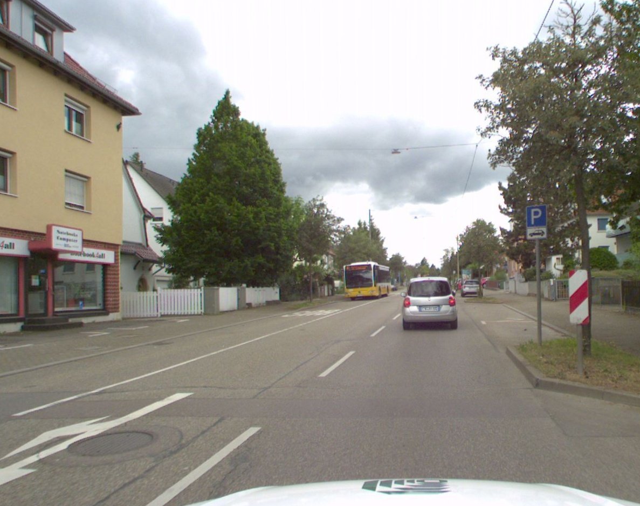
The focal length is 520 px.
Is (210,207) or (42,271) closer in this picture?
(42,271)

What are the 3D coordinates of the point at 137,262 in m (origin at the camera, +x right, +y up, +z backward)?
(-11.44, -0.73, -36.12)

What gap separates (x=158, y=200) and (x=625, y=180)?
1592 inches

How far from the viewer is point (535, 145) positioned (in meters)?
8.18

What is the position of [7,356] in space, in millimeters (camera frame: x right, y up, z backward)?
(-6838, -2326, -12830)

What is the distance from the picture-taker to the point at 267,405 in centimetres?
639

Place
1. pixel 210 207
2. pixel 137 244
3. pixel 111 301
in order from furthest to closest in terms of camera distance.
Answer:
pixel 137 244
pixel 210 207
pixel 111 301

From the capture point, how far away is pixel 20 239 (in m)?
18.5

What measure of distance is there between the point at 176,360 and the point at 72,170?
41.7 ft

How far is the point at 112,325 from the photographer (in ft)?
67.1

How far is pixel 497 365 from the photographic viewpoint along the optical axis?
845 centimetres

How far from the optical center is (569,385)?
6.44 meters

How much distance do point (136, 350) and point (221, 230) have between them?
20742 mm

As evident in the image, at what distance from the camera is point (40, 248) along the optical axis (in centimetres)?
1867

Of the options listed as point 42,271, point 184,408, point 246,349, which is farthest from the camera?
point 42,271

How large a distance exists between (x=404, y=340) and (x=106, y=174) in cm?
1603

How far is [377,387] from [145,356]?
22.9ft

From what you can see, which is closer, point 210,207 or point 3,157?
point 3,157

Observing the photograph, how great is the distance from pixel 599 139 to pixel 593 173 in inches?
130

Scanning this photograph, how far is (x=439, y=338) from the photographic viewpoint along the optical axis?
12.4 metres

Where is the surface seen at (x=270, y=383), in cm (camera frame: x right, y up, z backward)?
(-69, -196, -803)

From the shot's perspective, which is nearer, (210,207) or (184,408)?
(184,408)

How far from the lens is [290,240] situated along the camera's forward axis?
34.7 m
